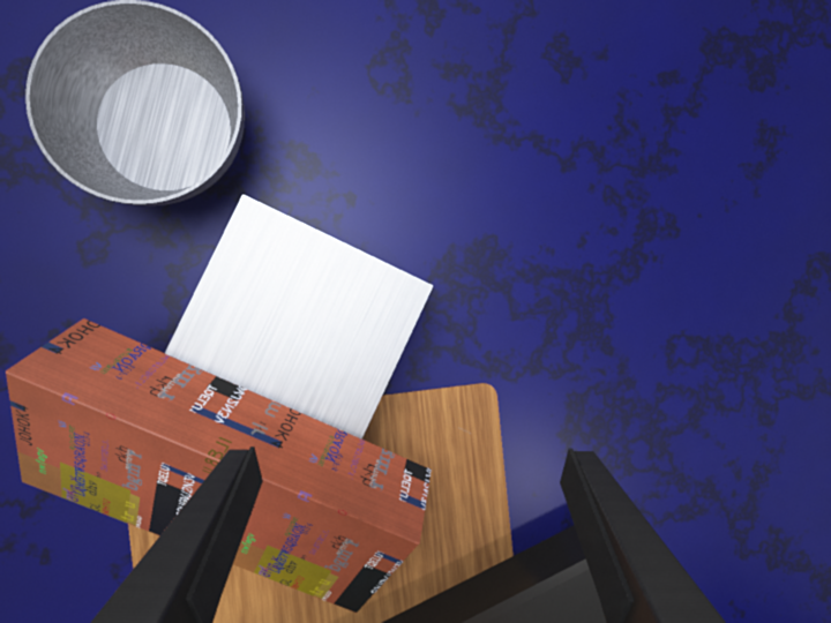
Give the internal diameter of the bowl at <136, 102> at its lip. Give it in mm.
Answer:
89
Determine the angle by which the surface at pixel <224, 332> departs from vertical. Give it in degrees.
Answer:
90
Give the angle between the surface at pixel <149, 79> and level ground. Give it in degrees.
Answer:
0
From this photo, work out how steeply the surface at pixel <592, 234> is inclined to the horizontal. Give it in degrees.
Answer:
0
